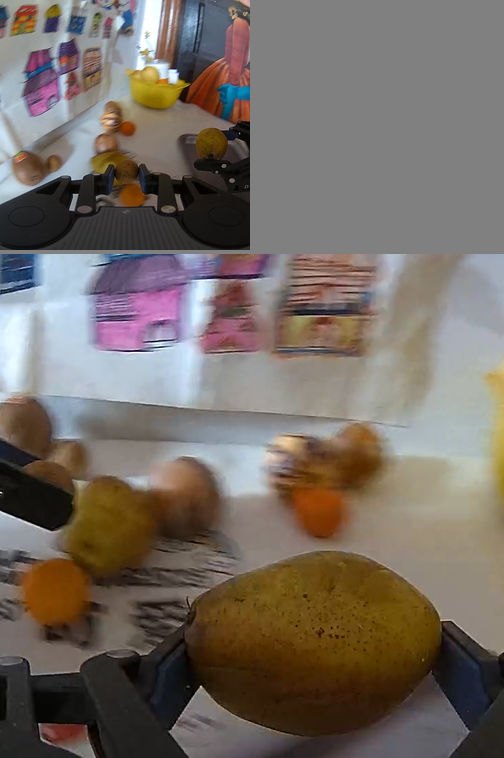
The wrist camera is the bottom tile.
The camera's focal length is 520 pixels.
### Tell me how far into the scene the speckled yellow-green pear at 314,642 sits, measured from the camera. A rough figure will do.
about 11cm

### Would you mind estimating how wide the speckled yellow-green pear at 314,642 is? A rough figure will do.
about 6cm

